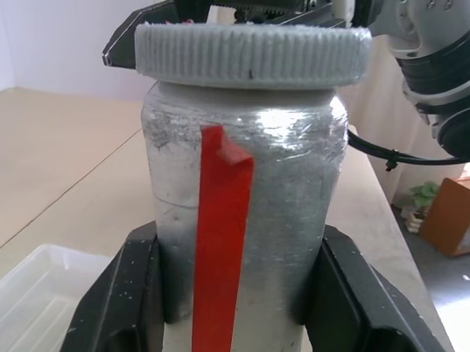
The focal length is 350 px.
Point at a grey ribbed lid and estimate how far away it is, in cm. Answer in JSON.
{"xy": [201, 54], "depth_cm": 5.8}
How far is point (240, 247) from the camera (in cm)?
6.6
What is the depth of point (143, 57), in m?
0.065
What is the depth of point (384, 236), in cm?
35.1
